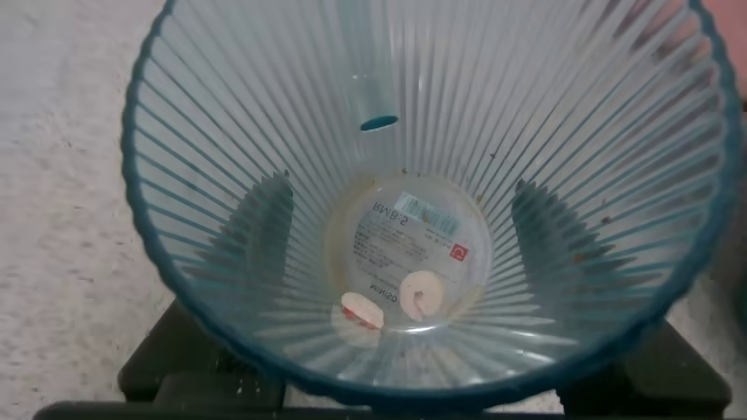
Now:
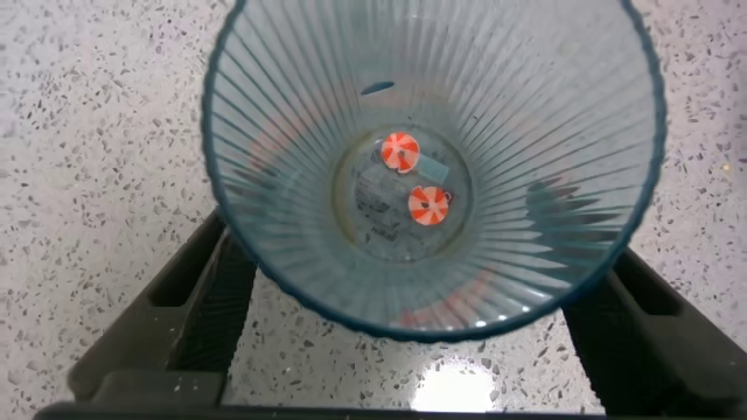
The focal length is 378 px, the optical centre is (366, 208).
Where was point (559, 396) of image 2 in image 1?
out of view
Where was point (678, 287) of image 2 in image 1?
hidden
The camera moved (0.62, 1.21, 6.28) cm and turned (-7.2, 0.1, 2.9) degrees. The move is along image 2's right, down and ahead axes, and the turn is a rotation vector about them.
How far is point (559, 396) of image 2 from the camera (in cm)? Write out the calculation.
Match in image 1: out of view, so can't triangulate
Depth by eye ≈ 16.1 cm
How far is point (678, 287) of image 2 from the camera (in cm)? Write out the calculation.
Match in image 1: hidden, so can't triangulate
Depth by eye ≈ 16.4 cm
